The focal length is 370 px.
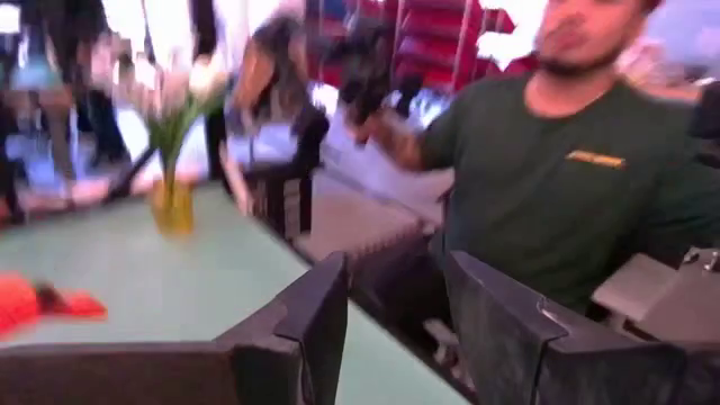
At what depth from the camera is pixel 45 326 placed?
1.437 ft

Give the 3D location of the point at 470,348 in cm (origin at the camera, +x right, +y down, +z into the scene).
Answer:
(2.6, 3.4, 8.7)

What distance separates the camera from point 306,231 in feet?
3.326

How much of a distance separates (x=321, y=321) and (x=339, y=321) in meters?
0.019

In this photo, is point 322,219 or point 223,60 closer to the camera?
point 223,60

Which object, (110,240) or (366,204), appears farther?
(366,204)

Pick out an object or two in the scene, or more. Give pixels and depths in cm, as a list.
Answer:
- yellow vase (172,206): 62.2 cm

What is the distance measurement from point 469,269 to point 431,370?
393 millimetres

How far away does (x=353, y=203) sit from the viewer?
2917 millimetres

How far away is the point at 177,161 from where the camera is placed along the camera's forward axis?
23.43 inches

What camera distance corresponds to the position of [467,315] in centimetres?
8.8

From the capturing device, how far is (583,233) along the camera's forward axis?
638mm

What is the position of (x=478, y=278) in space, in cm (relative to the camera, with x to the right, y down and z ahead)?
(2.7, 1.7, 8.5)

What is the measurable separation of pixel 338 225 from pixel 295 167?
1.656 meters

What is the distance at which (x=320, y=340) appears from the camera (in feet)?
0.228

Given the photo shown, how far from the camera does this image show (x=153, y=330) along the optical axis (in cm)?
45.0

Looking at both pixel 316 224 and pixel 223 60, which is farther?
pixel 316 224

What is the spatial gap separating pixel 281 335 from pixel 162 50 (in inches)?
24.08
